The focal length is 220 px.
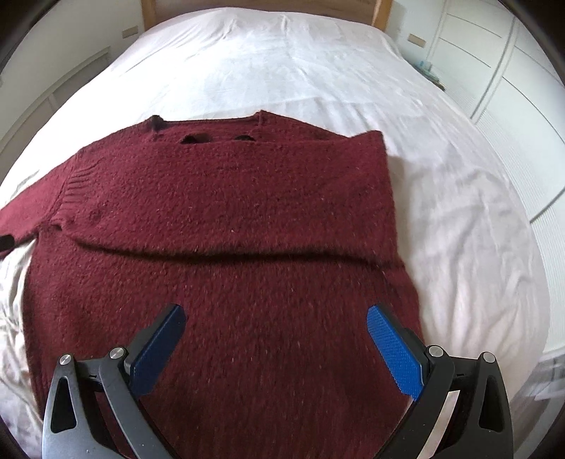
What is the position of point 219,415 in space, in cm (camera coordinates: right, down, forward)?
(-4.4, 13.9, 12.9)

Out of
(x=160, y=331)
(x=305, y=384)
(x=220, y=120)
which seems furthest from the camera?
(x=220, y=120)

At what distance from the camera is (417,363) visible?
0.058 meters

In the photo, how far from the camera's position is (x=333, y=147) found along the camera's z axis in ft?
0.782

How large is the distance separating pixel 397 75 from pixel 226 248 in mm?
822

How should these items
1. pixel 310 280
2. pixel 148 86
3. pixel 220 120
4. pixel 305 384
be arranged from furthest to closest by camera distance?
pixel 148 86 > pixel 220 120 > pixel 310 280 > pixel 305 384

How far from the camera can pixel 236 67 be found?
408 millimetres

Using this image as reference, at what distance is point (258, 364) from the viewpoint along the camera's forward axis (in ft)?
0.494

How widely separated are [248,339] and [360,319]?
96 mm

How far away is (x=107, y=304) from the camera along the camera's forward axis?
158mm

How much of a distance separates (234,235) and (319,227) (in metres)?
0.077

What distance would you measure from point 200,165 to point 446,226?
1.039 feet

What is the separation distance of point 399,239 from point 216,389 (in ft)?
0.757

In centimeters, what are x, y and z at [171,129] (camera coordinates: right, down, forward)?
(-15.3, -16.6, 26.7)

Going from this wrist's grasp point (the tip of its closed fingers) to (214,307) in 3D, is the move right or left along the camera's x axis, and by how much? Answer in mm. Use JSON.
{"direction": "left", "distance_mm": 50}

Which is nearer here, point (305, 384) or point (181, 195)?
point (305, 384)

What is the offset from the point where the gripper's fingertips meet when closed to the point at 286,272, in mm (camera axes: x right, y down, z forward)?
(9, -9, 57)

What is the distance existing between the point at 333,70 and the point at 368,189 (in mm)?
467

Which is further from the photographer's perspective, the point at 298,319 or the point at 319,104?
the point at 319,104

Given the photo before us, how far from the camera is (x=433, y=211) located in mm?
232

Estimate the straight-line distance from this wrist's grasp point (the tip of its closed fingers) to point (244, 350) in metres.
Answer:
0.061

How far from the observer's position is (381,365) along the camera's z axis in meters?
0.151

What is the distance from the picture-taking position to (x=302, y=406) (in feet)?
0.448

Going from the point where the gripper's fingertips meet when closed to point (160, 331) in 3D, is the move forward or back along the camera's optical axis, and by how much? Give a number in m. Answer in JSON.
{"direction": "back", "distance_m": 0.050}

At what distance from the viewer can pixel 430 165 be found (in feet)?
0.883

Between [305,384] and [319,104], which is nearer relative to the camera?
[305,384]

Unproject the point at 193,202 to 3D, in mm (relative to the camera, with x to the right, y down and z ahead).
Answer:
(-78, -37, 199)
